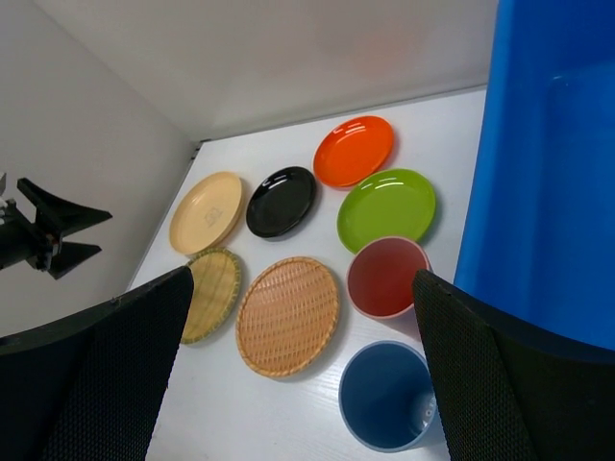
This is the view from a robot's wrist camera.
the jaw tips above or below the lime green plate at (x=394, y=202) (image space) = below
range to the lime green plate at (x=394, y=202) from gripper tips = 429 millimetres
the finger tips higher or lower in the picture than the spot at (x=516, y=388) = higher
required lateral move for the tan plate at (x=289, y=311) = left
